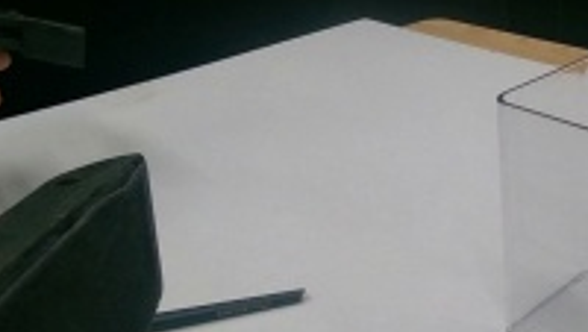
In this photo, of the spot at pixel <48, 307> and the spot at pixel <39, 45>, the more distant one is the spot at pixel <39, 45>.
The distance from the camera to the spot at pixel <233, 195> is 39cm.
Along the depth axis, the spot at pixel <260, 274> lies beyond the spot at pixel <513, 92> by 11cm.
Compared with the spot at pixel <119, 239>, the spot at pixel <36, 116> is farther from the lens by 48cm.
